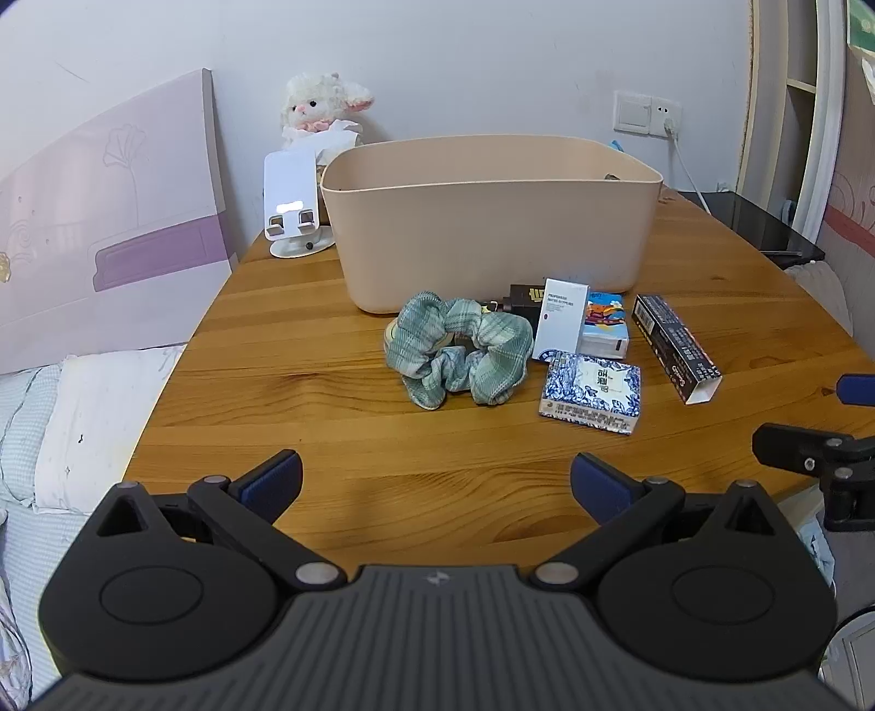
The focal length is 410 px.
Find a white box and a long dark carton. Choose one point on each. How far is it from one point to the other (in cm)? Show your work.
White box: pixel (561, 320), depth ≈ 28.3 cm
Long dark carton: pixel (676, 348), depth ≈ 27.1 cm
Gap across the image ≈ 9.3 cm
Depth gap = 28.3 - 27.1 = 1.2 cm
Total distance = √(gap across the image² + depth gap²) = √(9.3² + 1.2²) = 9.4 cm
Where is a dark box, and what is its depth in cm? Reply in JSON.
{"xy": [528, 301], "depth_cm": 31.1}
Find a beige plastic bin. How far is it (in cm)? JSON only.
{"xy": [493, 219], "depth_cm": 29.1}
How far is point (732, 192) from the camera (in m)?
0.778
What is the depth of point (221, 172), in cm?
68.8
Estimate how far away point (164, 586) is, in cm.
4.8
